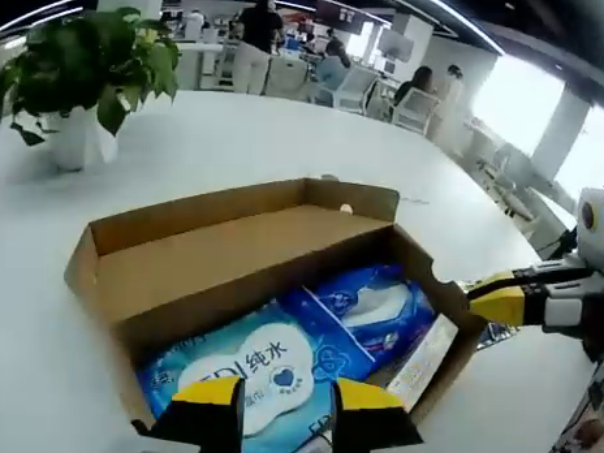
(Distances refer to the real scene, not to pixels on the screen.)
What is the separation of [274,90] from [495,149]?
311.1 centimetres

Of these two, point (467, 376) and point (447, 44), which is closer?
point (467, 376)

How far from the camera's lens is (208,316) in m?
0.19

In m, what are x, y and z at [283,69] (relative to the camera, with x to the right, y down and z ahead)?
(-0.174, -1.636, 2.515)

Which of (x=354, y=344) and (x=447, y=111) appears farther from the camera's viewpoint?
(x=447, y=111)

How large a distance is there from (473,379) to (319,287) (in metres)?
0.24

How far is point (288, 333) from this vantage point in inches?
8.31

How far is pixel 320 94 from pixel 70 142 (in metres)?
2.51

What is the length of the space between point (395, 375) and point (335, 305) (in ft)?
0.27

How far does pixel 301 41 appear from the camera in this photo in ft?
13.91

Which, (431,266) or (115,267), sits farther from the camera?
(431,266)

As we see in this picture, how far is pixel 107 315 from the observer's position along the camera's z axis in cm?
13.7

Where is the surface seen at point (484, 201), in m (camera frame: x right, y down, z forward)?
(0.606, -0.098, 0.762)

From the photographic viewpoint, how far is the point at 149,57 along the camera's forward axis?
31.8 cm

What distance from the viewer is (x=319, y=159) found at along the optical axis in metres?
0.58

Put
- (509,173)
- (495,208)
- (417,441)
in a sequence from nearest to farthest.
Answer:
(417,441)
(495,208)
(509,173)

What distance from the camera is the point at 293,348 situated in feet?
0.66

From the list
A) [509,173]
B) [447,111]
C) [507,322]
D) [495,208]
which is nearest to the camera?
[507,322]

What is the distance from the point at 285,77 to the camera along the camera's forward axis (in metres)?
2.58

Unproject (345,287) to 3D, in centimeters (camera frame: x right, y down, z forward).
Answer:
(4.1, 5.6, 25.1)

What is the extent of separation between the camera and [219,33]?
3968 mm

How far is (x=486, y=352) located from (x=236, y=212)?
1.307 feet

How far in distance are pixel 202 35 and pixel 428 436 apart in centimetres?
540.3
